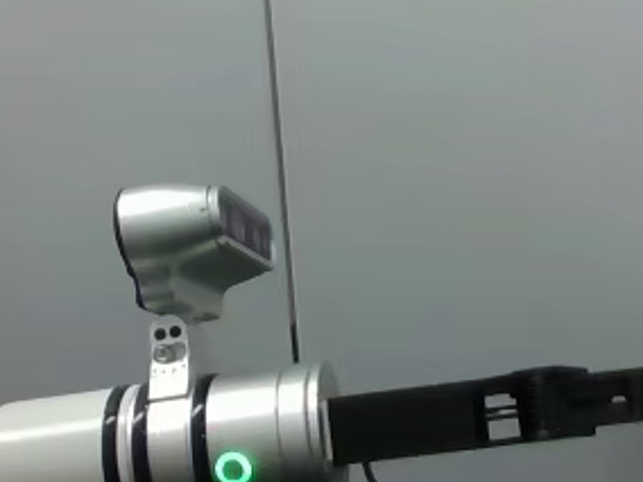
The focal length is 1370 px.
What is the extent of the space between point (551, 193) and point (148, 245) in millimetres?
383

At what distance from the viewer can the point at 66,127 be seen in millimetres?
792

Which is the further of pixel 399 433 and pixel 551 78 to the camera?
pixel 551 78

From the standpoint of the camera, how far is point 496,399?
483 mm

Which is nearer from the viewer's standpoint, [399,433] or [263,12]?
[399,433]

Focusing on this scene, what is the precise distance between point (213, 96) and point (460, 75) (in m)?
0.147

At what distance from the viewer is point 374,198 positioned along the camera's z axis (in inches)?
32.22

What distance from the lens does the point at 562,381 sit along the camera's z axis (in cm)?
48.6

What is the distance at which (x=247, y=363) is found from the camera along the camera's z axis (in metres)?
0.818

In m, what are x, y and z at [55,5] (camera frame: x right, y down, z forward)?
(-0.149, -0.133, 0.784)

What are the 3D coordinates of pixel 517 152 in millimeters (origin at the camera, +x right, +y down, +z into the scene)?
(119, -54, 826)

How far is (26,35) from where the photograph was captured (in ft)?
2.572

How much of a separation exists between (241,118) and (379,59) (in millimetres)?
89

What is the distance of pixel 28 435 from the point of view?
19.64 inches

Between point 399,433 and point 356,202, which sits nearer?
point 399,433

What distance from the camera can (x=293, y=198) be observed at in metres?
0.813

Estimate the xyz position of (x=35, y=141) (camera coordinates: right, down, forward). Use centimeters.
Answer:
(-16.2, -5.7, 79.0)

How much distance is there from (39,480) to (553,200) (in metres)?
0.430

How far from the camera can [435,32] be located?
81.3cm

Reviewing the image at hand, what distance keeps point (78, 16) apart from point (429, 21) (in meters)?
0.203

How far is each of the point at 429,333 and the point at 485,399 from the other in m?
0.347
